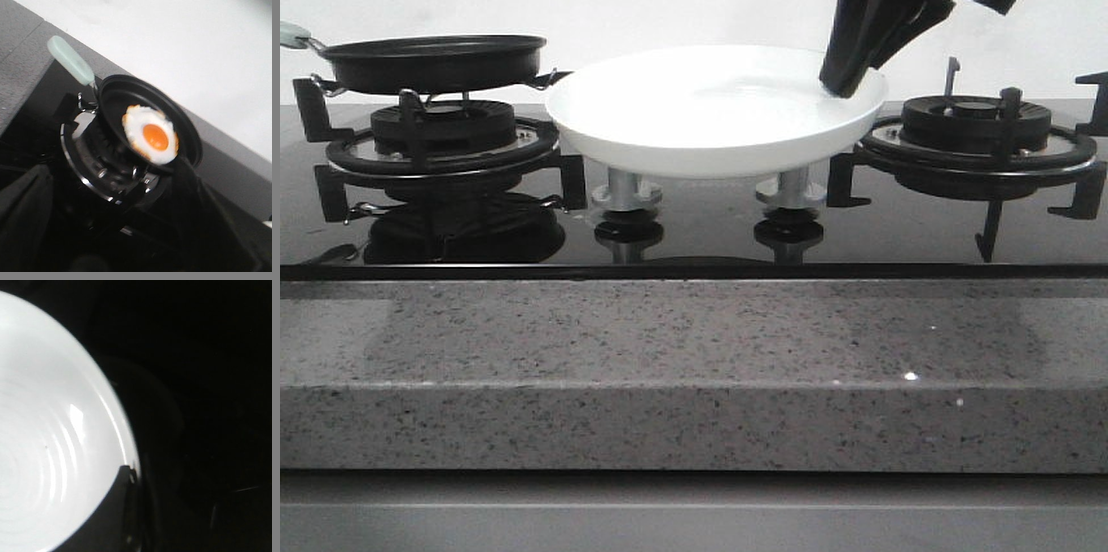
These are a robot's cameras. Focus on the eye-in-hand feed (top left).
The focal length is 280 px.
From the image, estimate how long the pale green handle at pixel <70, 59> really is. Use cm.
The overall length of the pale green handle at pixel <70, 59> works out to 6.7cm.

